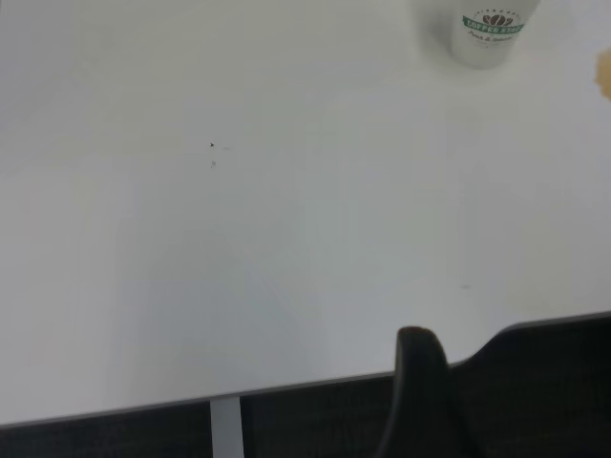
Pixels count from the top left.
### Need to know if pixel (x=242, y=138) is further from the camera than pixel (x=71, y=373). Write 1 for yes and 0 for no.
1

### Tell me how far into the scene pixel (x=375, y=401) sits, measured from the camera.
128 cm

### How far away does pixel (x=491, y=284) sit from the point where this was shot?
50 cm

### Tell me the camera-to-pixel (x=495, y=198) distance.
53 cm

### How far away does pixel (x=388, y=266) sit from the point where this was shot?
51 cm

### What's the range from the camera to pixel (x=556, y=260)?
51 cm

